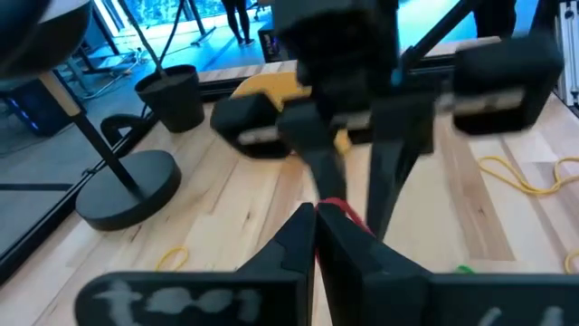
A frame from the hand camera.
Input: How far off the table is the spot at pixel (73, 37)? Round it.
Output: 0.23 m
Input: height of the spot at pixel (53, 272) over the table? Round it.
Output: 0.00 m
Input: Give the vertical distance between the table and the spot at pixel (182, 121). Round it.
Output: 0.02 m
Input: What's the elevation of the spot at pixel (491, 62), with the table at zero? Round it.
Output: 0.21 m
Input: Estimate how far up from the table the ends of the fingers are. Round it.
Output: 0.19 m
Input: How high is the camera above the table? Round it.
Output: 0.27 m
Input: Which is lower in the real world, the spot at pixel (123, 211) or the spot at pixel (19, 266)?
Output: The spot at pixel (19, 266)
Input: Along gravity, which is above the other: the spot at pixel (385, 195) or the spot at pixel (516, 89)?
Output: The spot at pixel (516, 89)
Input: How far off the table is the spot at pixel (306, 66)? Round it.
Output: 0.21 m
